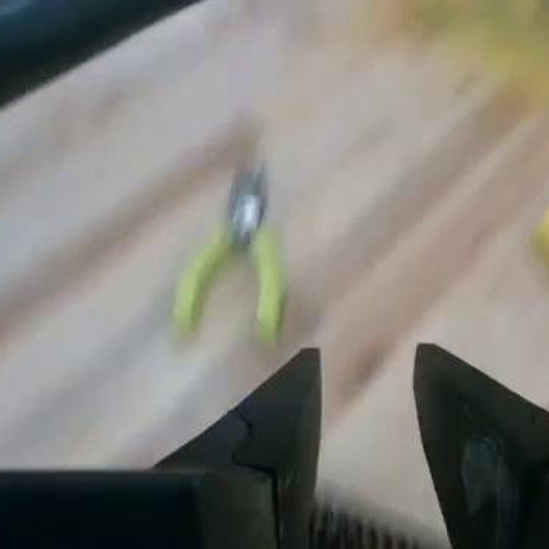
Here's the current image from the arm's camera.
1. Relative to where the hand is now, is the pliers left or right? Use a full sentence.
To center on the pliers, the arm must translate left.
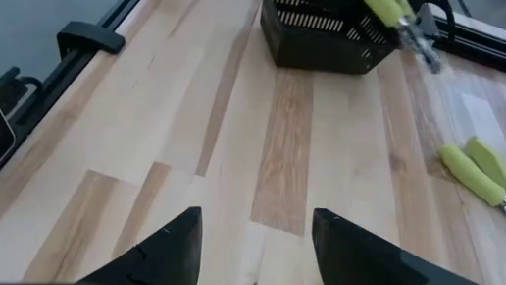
2. Relative to where the hand is now, is the pliers at pixel (480, 170) left or right? Use a full sentence.
To center on the pliers at pixel (480, 170), the arm must translate right.
